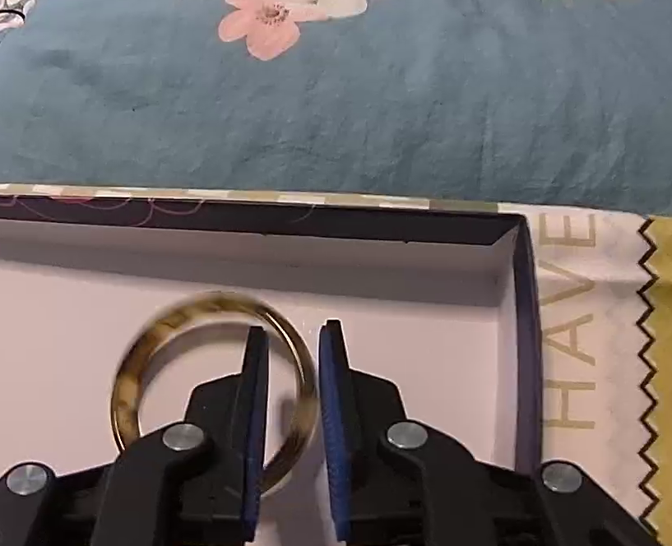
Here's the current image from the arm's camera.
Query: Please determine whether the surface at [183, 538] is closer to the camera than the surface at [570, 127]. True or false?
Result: True.
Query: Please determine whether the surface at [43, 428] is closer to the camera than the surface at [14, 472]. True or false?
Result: False.
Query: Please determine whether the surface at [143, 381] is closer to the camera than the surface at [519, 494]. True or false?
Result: False.
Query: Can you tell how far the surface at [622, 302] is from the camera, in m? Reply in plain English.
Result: 0.138 meters.
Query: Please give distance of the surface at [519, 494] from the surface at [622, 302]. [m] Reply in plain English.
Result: My estimate is 0.090 meters.
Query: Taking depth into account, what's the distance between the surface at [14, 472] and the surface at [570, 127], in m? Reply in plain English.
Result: About 0.303 meters.
